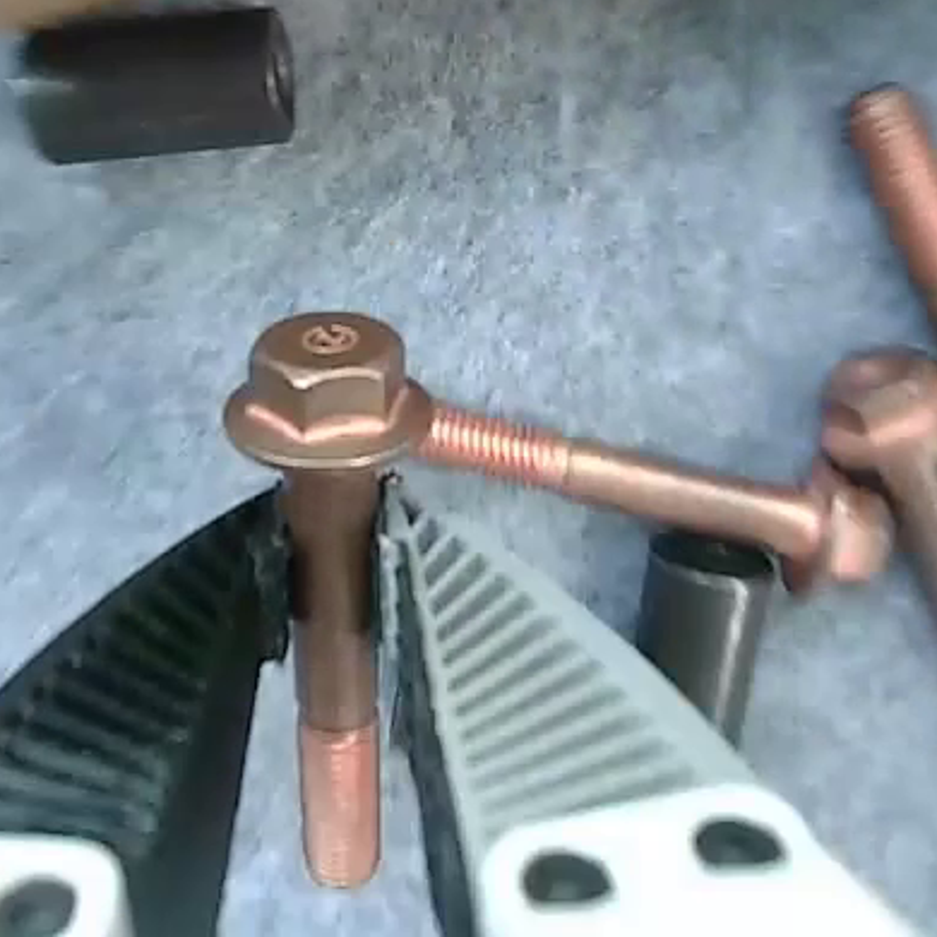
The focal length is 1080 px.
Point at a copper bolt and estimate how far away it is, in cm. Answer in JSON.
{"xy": [827, 527], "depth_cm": 15.0}
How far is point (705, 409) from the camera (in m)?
0.159
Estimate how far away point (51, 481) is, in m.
0.172
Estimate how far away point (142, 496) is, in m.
0.171
